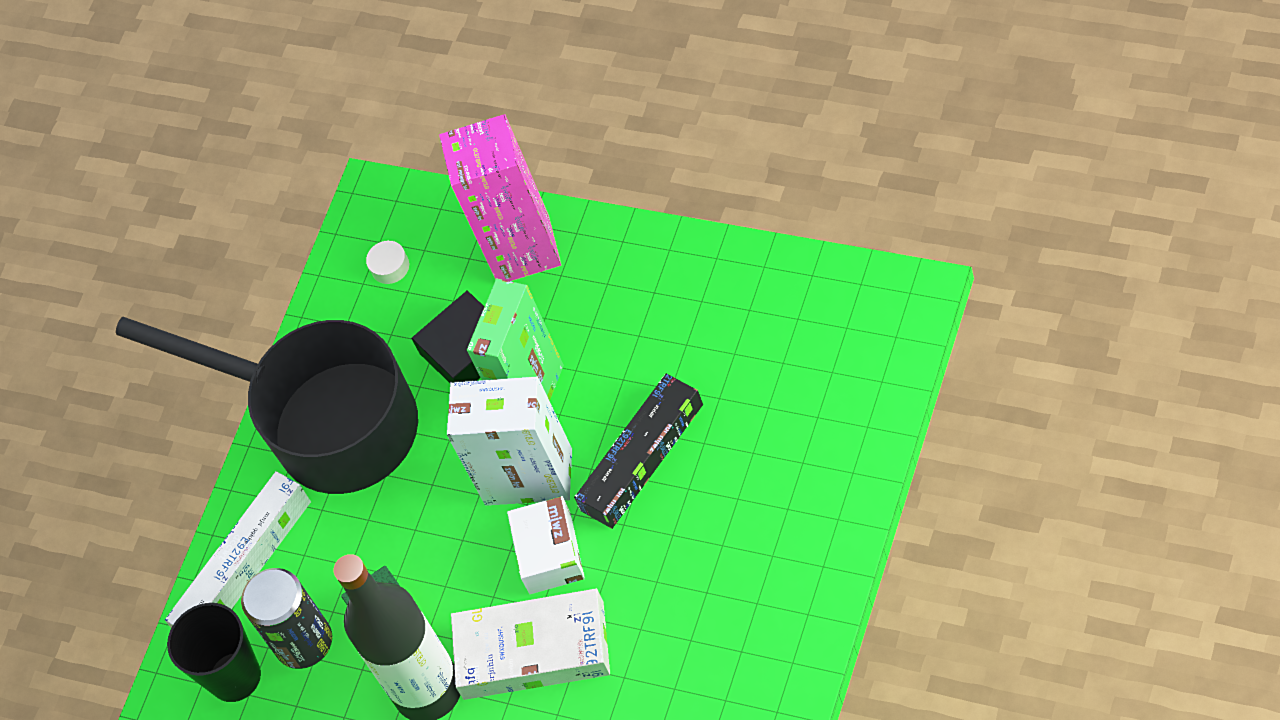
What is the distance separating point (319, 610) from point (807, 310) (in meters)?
0.625

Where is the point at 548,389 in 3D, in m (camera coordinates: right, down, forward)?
(-0.101, 0.032, 3.490)

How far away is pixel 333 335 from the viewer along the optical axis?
3.519 meters

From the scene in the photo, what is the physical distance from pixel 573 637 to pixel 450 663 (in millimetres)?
131

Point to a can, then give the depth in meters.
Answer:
(286, 618), 3.299 meters

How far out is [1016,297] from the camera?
14.763 feet

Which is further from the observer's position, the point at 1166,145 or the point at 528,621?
the point at 1166,145

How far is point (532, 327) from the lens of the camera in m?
3.407

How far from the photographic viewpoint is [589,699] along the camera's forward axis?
3316 millimetres

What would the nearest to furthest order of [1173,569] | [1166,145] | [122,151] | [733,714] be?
1. [733,714]
2. [1173,569]
3. [1166,145]
4. [122,151]

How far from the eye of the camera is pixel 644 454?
3404mm

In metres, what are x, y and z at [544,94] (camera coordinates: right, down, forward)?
(-0.145, -0.404, 4.836)

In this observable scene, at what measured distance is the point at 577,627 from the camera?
332.0 cm

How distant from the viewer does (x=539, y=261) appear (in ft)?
11.701

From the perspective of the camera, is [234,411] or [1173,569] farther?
[234,411]

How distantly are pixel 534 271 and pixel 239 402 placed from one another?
1203mm

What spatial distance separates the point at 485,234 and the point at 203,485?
1.256 metres

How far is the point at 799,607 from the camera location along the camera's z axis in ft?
10.889
